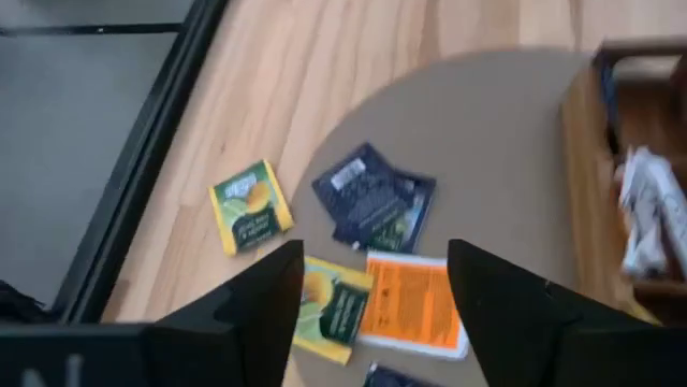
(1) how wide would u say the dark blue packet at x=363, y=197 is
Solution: Roughly 2.5 in.
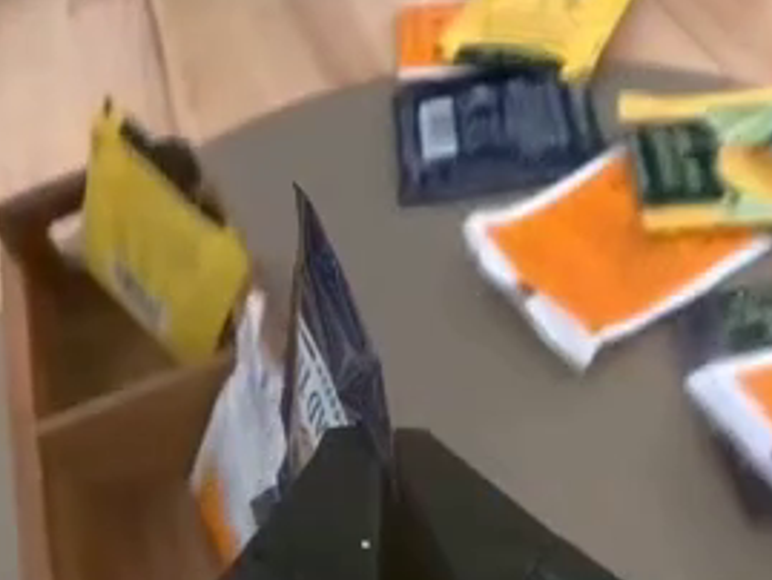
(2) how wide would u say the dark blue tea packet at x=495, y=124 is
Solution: Roughly 2.9 in.
